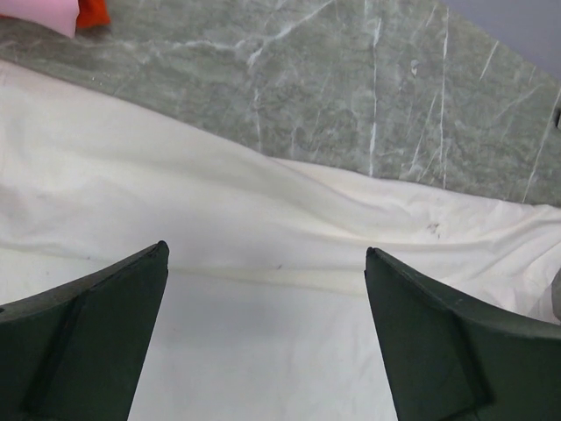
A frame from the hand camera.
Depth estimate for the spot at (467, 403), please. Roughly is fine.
approx. 0.07 metres
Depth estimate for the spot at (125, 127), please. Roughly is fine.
approx. 0.26 metres
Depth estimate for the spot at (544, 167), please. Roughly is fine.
approx. 0.48 metres
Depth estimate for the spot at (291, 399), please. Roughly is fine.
approx. 0.32 metres
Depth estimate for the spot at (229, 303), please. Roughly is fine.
approx. 0.29 metres
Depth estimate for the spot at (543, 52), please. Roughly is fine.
approx. 0.44 metres
